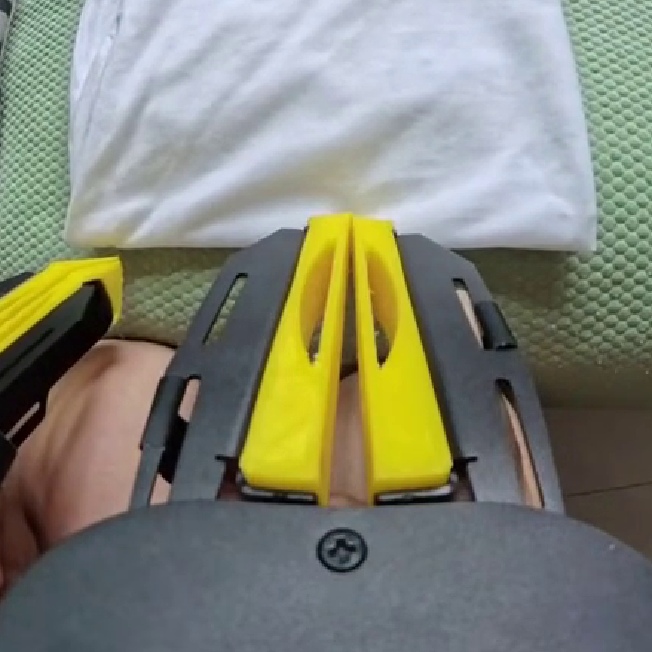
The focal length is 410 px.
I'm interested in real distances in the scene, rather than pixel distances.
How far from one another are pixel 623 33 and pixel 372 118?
0.141m

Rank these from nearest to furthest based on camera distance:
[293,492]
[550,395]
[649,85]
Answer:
[293,492] < [649,85] < [550,395]

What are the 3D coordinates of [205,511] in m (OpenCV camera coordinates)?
(-0.017, 0.027, 0.056)

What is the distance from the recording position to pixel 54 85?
0.198 meters

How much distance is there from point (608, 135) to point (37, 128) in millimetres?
316

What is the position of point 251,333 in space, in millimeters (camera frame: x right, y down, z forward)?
(-15, 2, 84)

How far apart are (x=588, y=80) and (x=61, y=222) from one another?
290 millimetres

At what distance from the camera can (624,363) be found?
0.545ft

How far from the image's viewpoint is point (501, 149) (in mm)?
148

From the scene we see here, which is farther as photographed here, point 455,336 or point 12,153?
point 12,153

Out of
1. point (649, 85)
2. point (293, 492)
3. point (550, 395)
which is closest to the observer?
point (293, 492)

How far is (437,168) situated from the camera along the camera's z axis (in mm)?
156

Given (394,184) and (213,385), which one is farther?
(394,184)

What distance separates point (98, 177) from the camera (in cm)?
17.2

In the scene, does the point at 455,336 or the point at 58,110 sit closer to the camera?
the point at 455,336

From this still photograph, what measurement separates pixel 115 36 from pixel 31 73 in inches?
3.65

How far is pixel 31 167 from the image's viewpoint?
0.683 feet

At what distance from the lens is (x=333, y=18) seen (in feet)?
0.505

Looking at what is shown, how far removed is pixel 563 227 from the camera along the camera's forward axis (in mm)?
137

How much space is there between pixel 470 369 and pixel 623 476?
716mm

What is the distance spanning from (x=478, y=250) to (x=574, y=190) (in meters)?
0.046

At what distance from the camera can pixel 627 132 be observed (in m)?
0.137

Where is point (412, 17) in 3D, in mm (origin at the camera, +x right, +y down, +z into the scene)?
(38, -139, 150)
